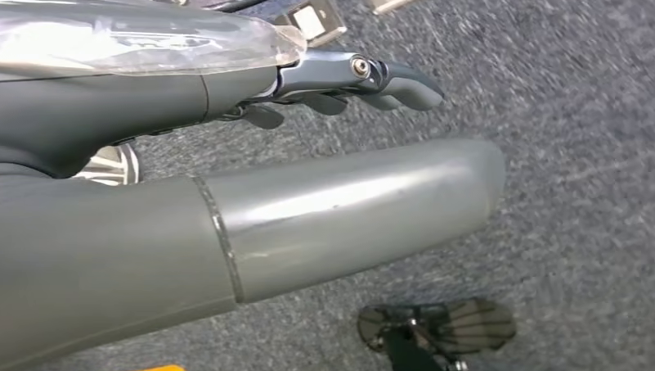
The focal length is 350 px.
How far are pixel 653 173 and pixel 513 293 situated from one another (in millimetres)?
233

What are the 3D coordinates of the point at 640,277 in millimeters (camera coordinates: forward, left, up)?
(433, -399, -117)

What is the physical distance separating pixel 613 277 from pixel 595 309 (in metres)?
0.049

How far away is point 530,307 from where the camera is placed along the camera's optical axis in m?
0.482

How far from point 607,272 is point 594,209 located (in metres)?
0.083

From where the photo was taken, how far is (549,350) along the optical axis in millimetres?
470

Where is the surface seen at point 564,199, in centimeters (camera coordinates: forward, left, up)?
(47.0, -32.4, -1.9)

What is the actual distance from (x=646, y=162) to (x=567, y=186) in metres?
0.091

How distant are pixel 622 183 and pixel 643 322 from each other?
6.95 inches

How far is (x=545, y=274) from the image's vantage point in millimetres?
476

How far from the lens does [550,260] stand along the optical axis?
47.4 centimetres

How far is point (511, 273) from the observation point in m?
0.493

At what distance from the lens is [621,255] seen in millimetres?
442

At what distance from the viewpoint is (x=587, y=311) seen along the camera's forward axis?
17.88 inches

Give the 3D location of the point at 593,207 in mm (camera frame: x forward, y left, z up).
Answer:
(456, -354, -29)

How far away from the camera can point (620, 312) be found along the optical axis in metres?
0.440

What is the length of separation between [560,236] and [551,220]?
2.3 centimetres

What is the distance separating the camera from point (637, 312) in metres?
0.433
